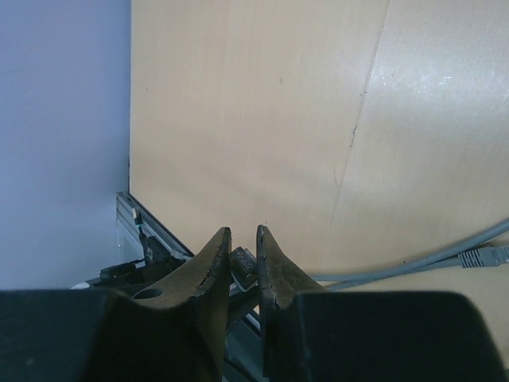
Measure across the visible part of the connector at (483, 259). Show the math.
True size ≈ 1.3 cm
Edges: (483, 248), (484, 267)
Apparent size = √((484 − 483)² + (267 − 248)²) = 19 px
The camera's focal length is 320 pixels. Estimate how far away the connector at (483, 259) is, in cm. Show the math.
Distance from the camera = focal length × true size / apparent size = 320 × 1.3 / 19 = 21.9 cm
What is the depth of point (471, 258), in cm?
21.1
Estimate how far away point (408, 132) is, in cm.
23.9
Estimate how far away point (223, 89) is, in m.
0.400
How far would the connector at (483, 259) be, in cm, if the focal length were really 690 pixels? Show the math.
Distance from the camera = focal length × true size / apparent size = 690 × 1.3 / 19 = 47.2 cm
